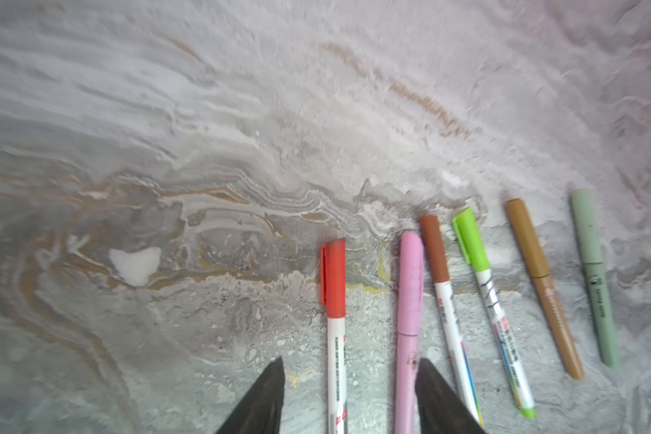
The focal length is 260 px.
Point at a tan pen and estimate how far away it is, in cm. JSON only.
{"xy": [518, 213], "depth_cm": 19.3}
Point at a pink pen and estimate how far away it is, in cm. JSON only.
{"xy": [410, 257], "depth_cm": 16.1}
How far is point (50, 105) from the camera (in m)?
0.125
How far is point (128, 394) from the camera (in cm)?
12.1
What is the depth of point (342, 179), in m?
0.166
